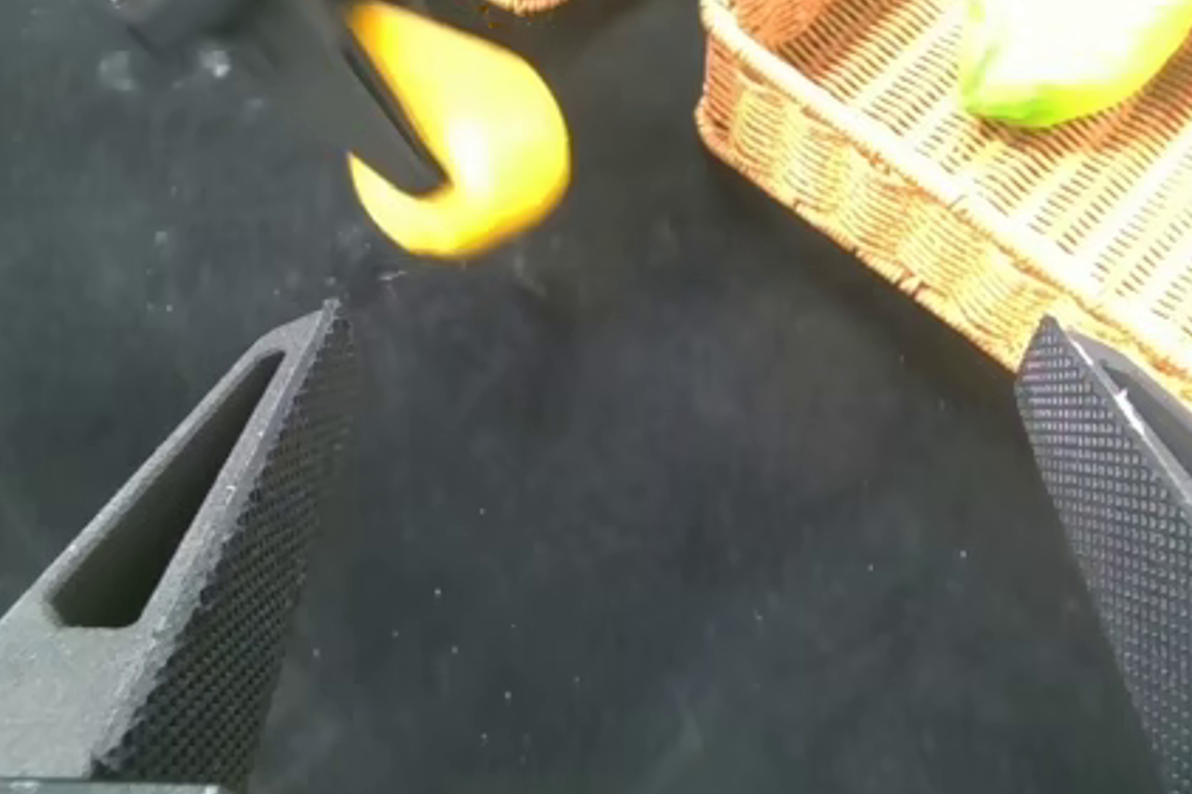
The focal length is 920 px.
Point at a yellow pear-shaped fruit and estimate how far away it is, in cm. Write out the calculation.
Location: (470, 91)
Endpoints: (458, 33), (462, 256)
Apparent size = √((462 - 458)² + (256 - 33)²) = 223 px
Physical size ≈ 7.2 cm
Distance = focal length · physical size / apparent size = 920 · 7.2 / 223 = 29.7 cm
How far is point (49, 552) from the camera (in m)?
0.34
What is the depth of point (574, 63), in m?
0.44
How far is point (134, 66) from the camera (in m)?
0.45
